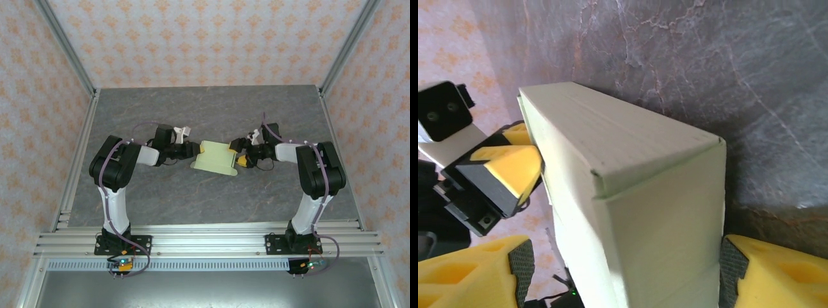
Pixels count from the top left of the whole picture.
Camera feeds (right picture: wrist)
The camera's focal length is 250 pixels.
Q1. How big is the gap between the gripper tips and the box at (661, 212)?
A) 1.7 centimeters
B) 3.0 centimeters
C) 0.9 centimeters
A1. B

